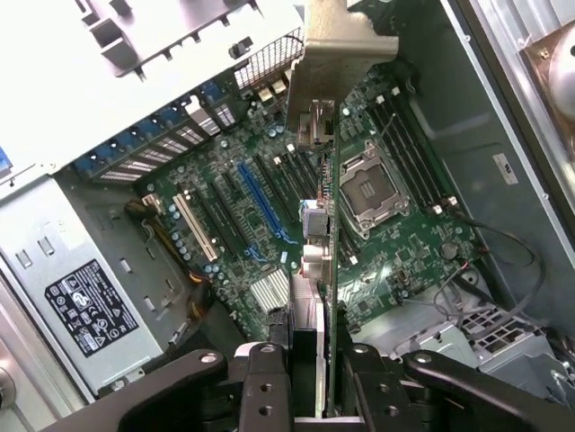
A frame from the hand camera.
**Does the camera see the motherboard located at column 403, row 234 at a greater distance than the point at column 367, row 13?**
yes

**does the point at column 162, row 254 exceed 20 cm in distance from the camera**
yes

